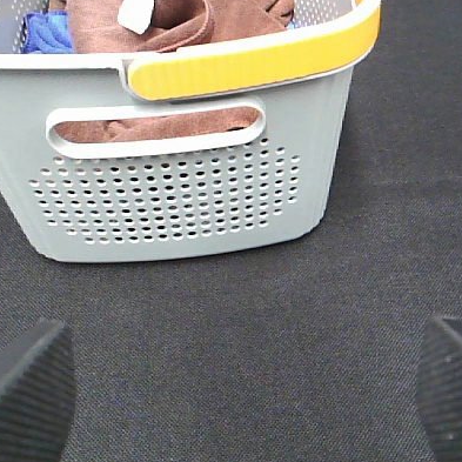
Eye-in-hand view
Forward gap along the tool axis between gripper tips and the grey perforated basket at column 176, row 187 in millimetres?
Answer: 243 millimetres.
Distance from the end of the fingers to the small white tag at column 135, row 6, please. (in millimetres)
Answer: 388 millimetres in a straight line.
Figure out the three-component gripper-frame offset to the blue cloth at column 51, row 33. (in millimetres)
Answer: Move the gripper 157 millimetres left, 35 millimetres up and 412 millimetres forward.
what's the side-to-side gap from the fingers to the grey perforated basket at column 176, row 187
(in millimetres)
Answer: Estimate: 39 millimetres left.
